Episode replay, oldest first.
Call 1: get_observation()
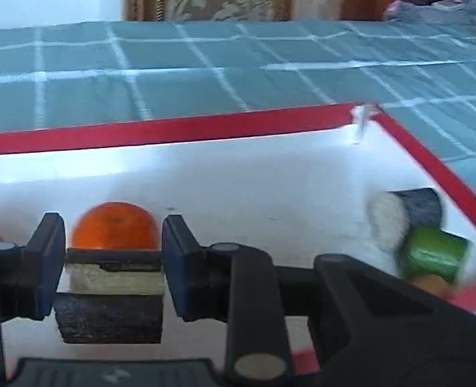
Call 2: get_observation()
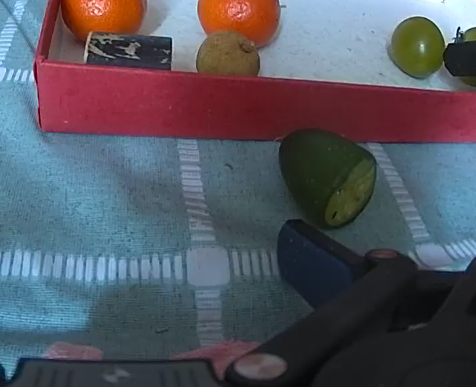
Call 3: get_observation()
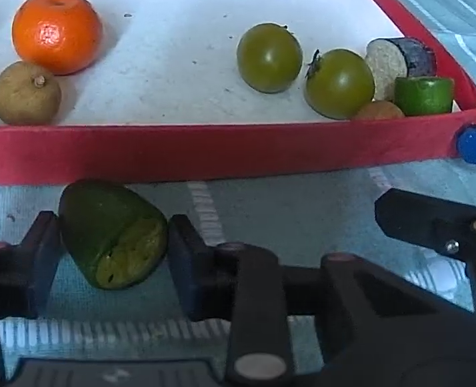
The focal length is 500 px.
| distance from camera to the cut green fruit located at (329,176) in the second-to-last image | 171 mm. |
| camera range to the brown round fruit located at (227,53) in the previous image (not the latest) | 211 mm. |
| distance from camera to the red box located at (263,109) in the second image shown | 195 mm. |
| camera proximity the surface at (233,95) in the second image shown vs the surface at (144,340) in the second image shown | The surface at (144,340) in the second image shown. |
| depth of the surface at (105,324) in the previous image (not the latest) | 139 mm. |
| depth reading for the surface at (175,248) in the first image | 122 mm. |
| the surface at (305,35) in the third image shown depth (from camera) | 316 mm. |
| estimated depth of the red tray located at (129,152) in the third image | 175 mm. |
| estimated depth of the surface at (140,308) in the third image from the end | 133 mm. |
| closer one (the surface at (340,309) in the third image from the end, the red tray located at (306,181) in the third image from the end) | The surface at (340,309) in the third image from the end. |
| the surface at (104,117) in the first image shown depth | 399 mm. |
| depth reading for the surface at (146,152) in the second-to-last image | 194 mm. |
